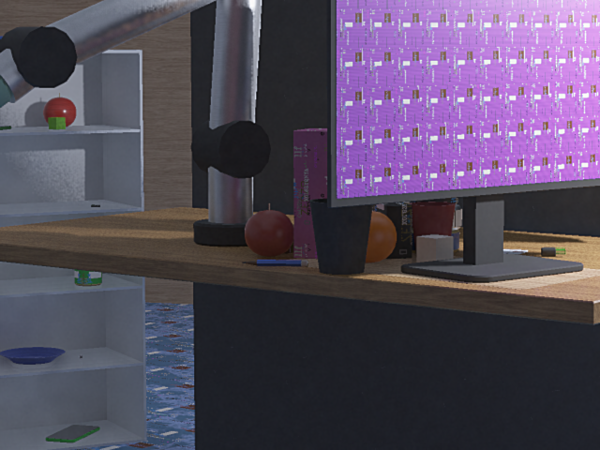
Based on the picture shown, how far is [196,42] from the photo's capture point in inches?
138.98

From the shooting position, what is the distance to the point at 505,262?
8.396ft

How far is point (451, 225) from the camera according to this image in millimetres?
2685

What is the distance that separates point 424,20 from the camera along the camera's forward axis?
241.0cm

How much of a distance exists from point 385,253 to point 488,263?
16.1 centimetres

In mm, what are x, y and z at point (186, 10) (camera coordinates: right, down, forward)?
(-176, -331, 2806)

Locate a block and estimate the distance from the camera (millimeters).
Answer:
(434,247), 2614 millimeters

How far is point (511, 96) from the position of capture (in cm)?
252.7

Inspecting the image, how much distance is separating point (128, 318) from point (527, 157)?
2.019 m

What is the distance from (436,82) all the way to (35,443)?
2165 millimetres

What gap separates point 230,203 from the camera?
112.72 inches

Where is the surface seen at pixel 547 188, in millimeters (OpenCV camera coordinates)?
(352, -52, 2588)

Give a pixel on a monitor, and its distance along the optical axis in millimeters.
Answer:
(463, 113), 2470 millimeters

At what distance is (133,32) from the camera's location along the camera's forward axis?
9.065ft

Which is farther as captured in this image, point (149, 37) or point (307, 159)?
point (149, 37)

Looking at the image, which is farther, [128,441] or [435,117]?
[128,441]

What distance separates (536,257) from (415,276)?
22.1 cm

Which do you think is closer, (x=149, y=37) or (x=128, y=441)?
(x=128, y=441)

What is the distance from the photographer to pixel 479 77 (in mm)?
2484
